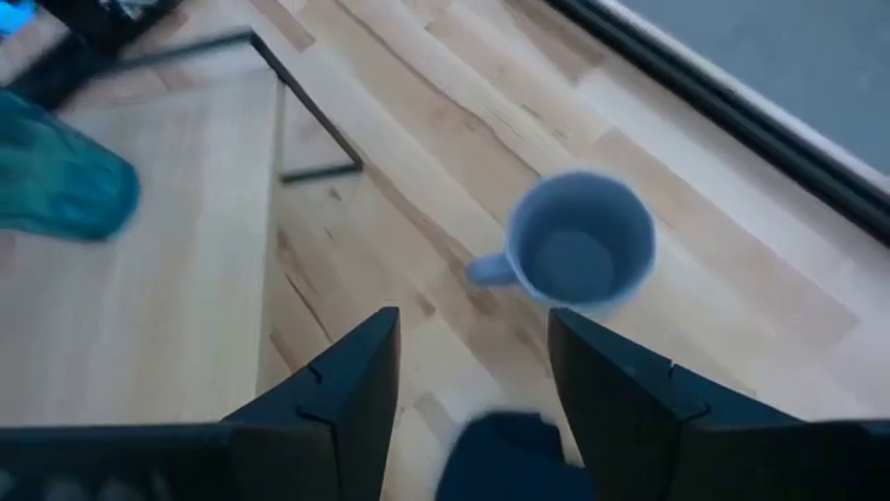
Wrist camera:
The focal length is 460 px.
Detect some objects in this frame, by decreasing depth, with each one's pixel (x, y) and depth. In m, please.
1. blue mug: [584, 241]; 0.357 m
2. dark blue object: [501, 455]; 0.312 m

